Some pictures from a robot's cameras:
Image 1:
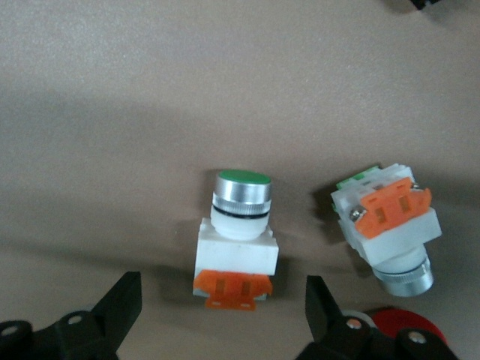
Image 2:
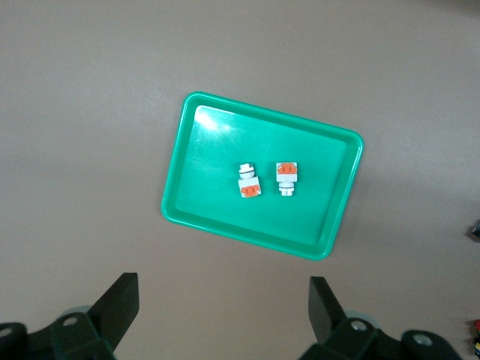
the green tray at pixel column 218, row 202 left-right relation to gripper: Left
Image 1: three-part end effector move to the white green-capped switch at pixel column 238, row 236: Right 8 mm, up 41 mm and back 31 mm
